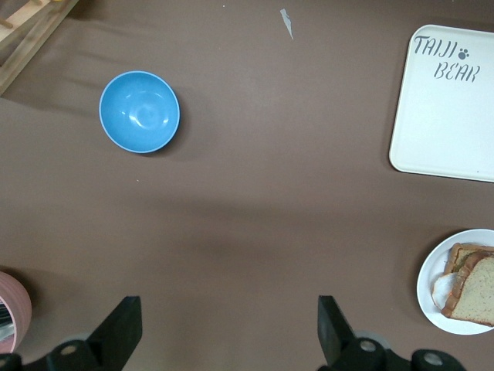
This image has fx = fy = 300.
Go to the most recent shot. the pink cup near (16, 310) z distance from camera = 52.8 centimetres
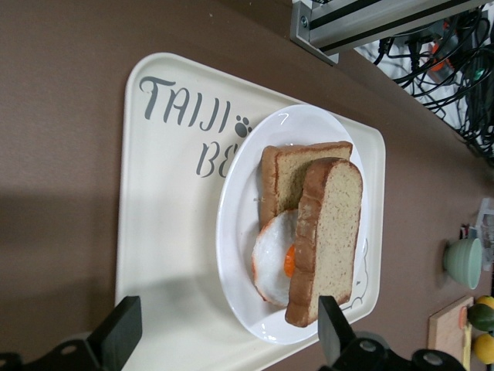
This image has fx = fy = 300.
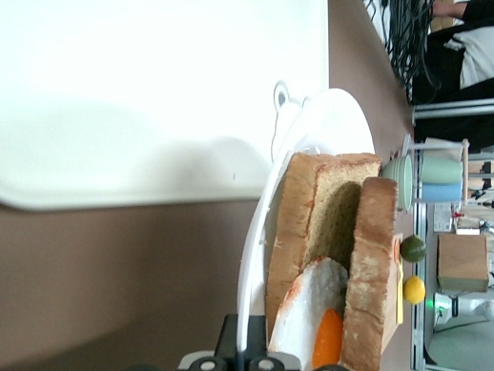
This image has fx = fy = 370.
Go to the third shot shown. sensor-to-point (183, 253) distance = 23.7 centimetres
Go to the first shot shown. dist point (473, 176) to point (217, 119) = 51.0 centimetres
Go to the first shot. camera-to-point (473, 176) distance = 58.0 centimetres
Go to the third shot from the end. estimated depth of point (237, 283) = 60.7 centimetres
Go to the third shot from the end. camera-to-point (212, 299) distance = 61.1 centimetres
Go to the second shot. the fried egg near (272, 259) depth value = 25.9 centimetres
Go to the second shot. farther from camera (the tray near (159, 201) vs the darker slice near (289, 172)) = the darker slice
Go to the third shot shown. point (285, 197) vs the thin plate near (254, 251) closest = the thin plate near (254, 251)
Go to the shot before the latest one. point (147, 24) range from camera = 21.0 centimetres
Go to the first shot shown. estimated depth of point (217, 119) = 55.5 centimetres
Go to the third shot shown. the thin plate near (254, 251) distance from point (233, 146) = 15.4 centimetres
